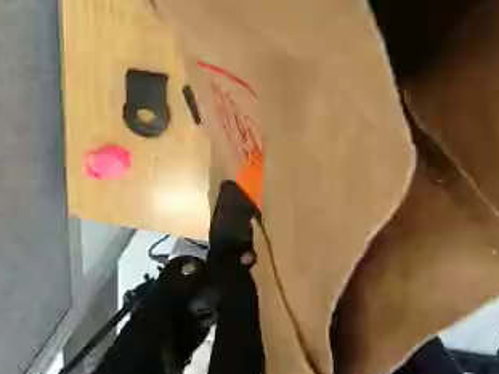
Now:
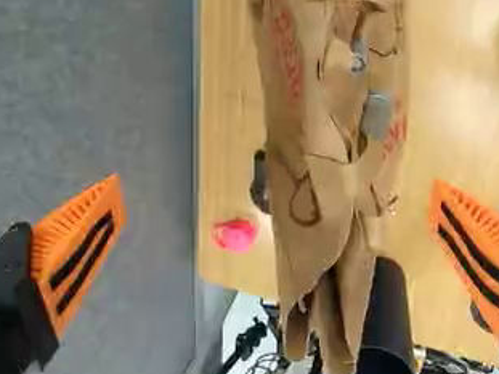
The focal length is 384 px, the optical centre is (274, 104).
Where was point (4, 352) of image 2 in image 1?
on the gripper
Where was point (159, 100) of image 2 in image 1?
[10, 3]
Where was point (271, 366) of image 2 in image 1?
hidden
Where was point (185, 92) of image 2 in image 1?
[46, 4]
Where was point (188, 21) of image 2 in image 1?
out of view
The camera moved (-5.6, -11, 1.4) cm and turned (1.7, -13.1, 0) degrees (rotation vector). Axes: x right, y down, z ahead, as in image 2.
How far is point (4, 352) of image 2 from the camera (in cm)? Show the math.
Same point in image 1: it moves with the camera, so can't triangulate
Depth ≈ 9.8 cm
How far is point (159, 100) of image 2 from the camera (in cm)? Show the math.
Same point in image 1: (10, 3)
Lens distortion: small
Corrected for the turn = (10, 3) rotated by (-1.7, 13.1, 0) degrees = (125, 26)
Parallax in y = 26 − 100 = -74 px
Pixels from centre = 26 − 104 = -78 px
Depth = (focal length × move down − pixels from centre × move ahead) / parallax = (384 × (-11) − (-78) × 1.4) / (-74) = (-4224 − (-109.2)) / (-74) = -4114.8 / (-74) = 55.6 cm
